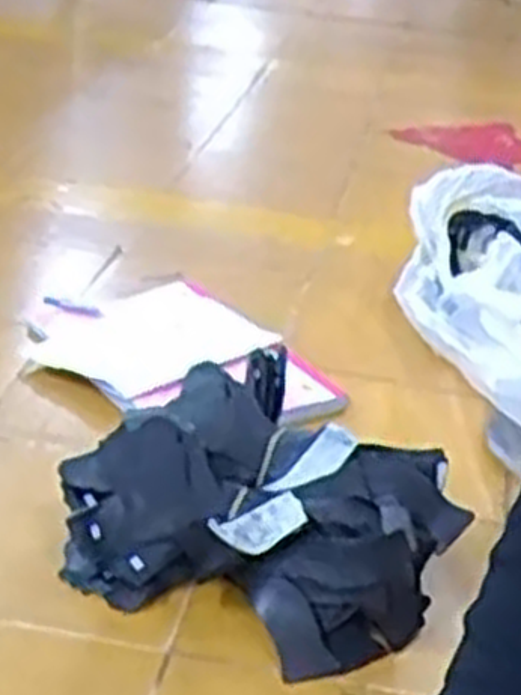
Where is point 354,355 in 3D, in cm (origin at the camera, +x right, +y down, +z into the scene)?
(8.3, 0.8, 105.2)

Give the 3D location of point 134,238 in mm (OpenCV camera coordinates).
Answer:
(-132, -113, 1278)

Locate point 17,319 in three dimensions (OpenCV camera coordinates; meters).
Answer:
(-0.210, -0.023, 1.037)

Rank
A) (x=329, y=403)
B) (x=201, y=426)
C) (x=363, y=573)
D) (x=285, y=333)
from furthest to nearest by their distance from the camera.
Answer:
(x=285, y=333) > (x=329, y=403) > (x=201, y=426) > (x=363, y=573)

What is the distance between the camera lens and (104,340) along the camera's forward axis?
3.383 feet

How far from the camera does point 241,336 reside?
1057 millimetres

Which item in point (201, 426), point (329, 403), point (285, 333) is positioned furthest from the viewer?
point (285, 333)

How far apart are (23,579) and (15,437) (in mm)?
173

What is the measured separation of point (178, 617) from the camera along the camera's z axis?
70.1 cm

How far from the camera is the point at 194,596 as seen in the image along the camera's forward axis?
71.1 cm

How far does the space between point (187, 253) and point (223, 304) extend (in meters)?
0.153

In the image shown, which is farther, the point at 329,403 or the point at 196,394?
the point at 329,403

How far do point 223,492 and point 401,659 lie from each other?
0.493 ft

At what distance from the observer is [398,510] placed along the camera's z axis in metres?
0.729

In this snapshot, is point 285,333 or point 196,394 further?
point 285,333

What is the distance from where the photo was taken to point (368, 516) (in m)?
0.702

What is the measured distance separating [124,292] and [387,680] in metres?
0.556

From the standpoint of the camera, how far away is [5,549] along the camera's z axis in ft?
2.473

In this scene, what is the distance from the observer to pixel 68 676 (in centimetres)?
65.4

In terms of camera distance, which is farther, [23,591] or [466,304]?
[466,304]

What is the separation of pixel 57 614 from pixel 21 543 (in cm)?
7.0

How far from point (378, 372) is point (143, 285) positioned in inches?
9.92

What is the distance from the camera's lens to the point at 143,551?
2.362 feet
